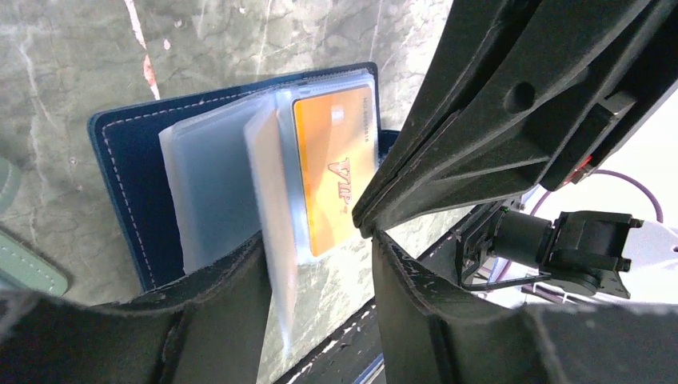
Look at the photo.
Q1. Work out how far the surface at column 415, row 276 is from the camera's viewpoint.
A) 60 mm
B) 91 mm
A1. B) 91 mm

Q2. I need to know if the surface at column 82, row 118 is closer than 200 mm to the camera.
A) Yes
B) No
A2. A) Yes

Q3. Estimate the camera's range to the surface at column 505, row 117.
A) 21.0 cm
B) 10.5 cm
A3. B) 10.5 cm

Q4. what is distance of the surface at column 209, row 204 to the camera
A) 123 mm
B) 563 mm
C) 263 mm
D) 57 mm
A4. A) 123 mm

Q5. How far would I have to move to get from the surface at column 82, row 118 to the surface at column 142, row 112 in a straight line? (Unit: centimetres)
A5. 1.8 cm

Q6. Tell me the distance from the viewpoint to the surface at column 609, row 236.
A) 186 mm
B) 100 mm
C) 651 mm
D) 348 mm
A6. D) 348 mm

